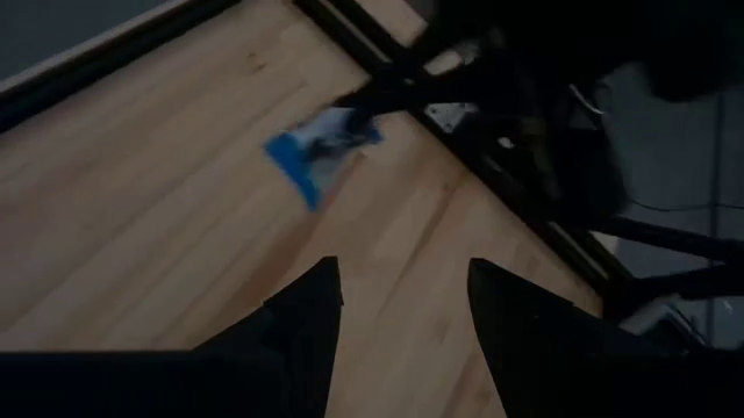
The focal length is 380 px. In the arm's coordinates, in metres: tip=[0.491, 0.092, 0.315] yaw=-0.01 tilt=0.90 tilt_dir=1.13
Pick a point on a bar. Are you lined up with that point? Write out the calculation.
Bar: pixel (319, 146)
Spot straight below the gripper: (237, 354)
Gap right in the image ≈ -0.020 m, after correcting for the viewing angle (in raw pixels, the point is right of the landing spot)
Gap up in the image ≈ 0.059 m
Image right, in the arm's axes = (cos(yaw), sin(yaw)) = (cos(-0.01), sin(-0.01)) = (1.000, -0.010)
Image up, in the arm's axes = (-sin(yaw), cos(yaw)) = (0.010, 1.000)
Move = gap right × image right + gap up × image up = -0.020 × (1.000, -0.010) + 0.059 × (0.010, 1.000) = (-0.019, 0.059) m
Target = tip + move = (0.491, 0.092) + (-0.019, 0.059) = (0.472, 0.151) m
Length of the move = √((-0.019)² + 0.059²) = 0.062 m
Lined up (within 0.02 m)? 0.062 ≥ 0.02, so no
